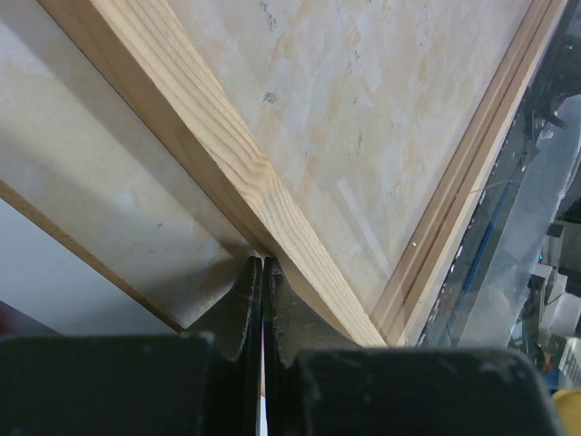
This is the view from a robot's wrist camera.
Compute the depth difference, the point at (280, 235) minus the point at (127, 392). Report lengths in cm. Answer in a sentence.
Relative to the camera, the point at (280, 235) is deeper than the point at (127, 392) by 10.0 centimeters.
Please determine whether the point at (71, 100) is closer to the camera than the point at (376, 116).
Yes.
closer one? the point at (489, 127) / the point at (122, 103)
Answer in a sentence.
From the camera's viewpoint, the closer of the point at (489, 127) and the point at (122, 103) is the point at (122, 103).
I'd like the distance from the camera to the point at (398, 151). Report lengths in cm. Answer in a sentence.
The depth of the point at (398, 151) is 23.1 centimeters.
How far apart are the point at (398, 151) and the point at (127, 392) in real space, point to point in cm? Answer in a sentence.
As the crow flies, the point at (398, 151) to the point at (127, 392) is 22.1 centimeters.
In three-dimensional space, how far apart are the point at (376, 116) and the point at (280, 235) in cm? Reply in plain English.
Straight-line distance, the point at (376, 116) to the point at (280, 235): 10.4 centimeters.
